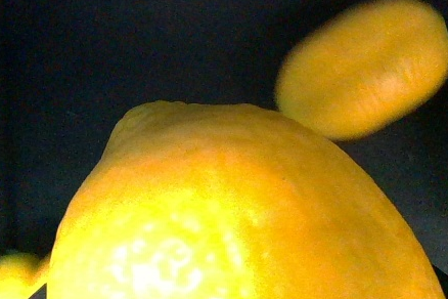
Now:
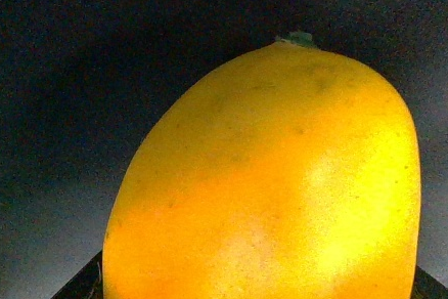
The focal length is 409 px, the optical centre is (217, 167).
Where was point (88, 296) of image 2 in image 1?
on the gripper
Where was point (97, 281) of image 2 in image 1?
on the gripper
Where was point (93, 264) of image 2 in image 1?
on the gripper
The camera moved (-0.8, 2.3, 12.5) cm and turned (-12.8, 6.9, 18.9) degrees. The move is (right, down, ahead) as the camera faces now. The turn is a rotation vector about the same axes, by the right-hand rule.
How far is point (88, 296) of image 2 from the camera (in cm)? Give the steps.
Match in image 1: it moves with the camera, so can't triangulate
Estimated depth ≈ 7.6 cm
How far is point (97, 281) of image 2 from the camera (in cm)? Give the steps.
Match in image 1: it moves with the camera, so can't triangulate
Estimated depth ≈ 8.0 cm
